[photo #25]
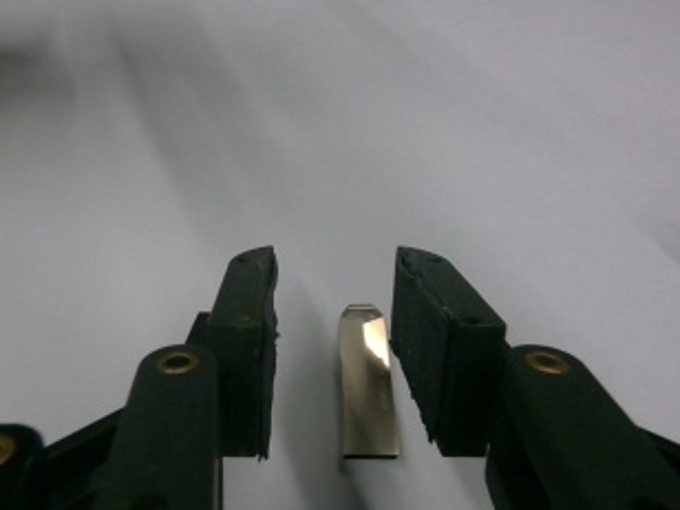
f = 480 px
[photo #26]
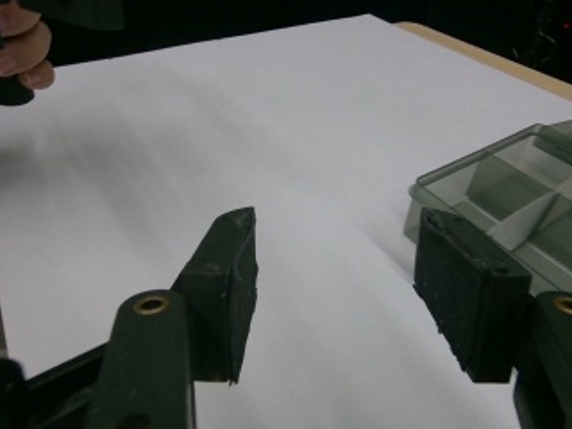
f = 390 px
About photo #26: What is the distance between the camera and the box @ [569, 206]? 20.5 cm
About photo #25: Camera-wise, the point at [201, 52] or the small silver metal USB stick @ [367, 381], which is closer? The small silver metal USB stick @ [367, 381]
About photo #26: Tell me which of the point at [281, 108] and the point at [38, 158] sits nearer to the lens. The point at [38, 158]
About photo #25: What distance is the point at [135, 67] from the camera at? 20.0 cm
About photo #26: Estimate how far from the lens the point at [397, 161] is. 29.7 cm
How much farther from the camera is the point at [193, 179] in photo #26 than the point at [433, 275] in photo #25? 19.4 cm
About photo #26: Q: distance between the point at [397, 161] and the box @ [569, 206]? 12.1 cm
